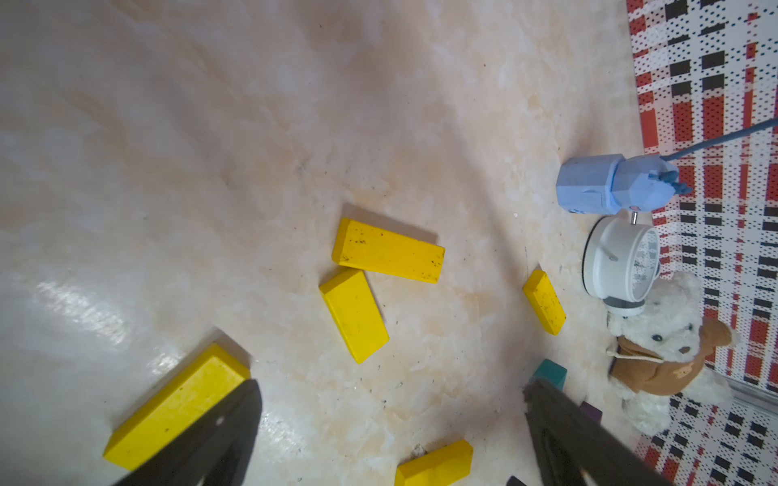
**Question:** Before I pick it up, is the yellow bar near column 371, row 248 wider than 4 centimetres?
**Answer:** no

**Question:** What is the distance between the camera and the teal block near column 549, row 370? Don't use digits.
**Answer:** thirty-six centimetres

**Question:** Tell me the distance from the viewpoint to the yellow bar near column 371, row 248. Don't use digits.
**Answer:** nineteen centimetres

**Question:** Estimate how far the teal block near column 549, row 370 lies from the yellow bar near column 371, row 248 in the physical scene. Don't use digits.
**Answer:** thirty-two centimetres

